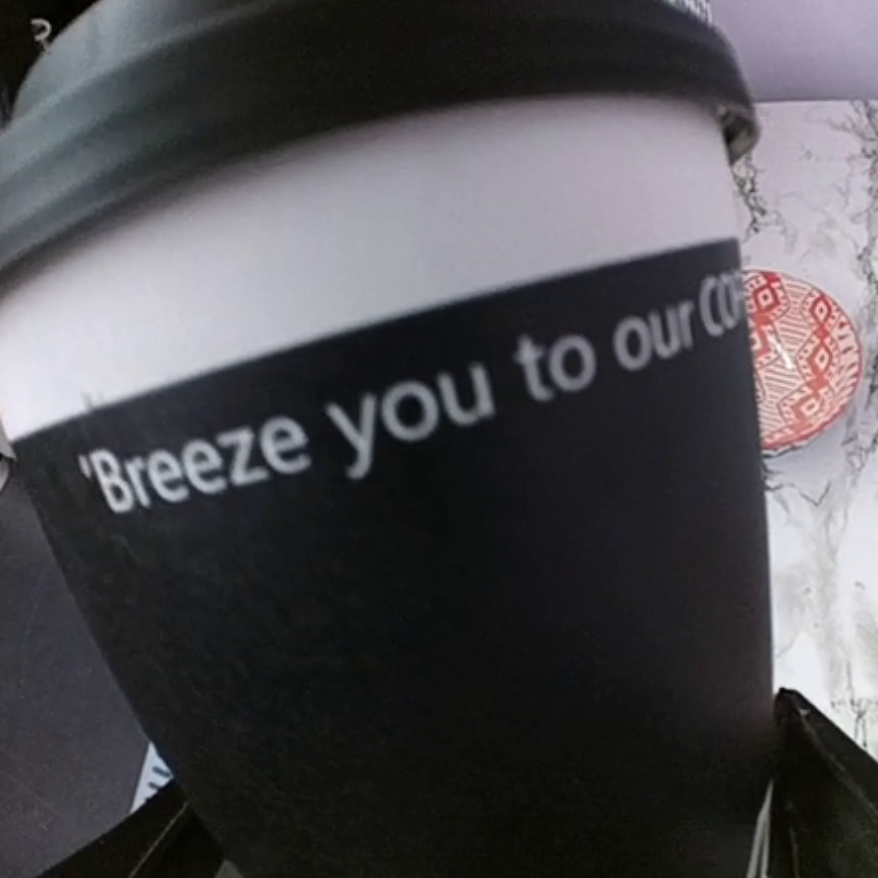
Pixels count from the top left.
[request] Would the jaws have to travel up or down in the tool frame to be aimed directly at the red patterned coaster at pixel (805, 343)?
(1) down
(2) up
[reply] (1)
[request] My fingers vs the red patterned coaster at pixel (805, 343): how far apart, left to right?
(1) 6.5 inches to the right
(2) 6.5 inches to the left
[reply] (1)
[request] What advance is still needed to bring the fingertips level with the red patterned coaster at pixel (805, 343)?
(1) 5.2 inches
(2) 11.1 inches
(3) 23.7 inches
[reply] (2)
